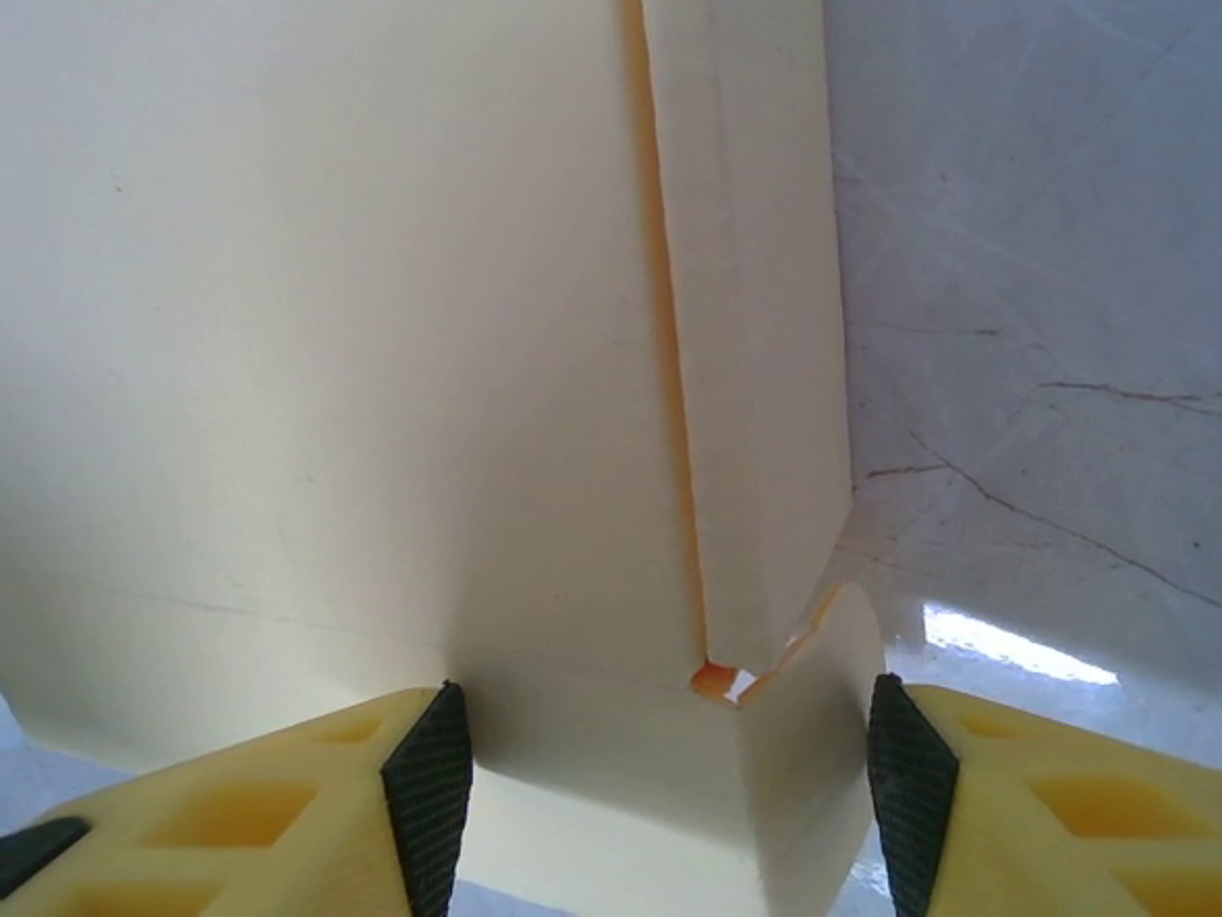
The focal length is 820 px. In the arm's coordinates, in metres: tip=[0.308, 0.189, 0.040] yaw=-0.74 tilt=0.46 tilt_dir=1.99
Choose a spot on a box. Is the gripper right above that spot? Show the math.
Box: pixel (310, 295)
Spot straight below the gripper: (667, 729)
Error right in the image ≈ -0.040 m
Error up in the image ≈ 0.048 m
Image right, in the arm's axes = (cos(yaw), sin(yaw)) = (cos(-0.74), sin(-0.74)) = (0.738, -0.674)
Image up, in the arm's axes = (-sin(yaw), cos(yaw)) = (0.674, 0.738)
Move = error right × image right + error up × image up = -0.040 × (0.738, -0.674) + 0.048 × (0.674, 0.738) = (0.003, 0.062) m
Goal = tip + move = (0.308, 0.189) + (0.003, 0.062) = (0.311, 0.251) m
Distance to move = √(0.003² + 0.062²) = 0.062 m
Lined up (within 0.02 m)? 0.062 ≥ 0.02, so no
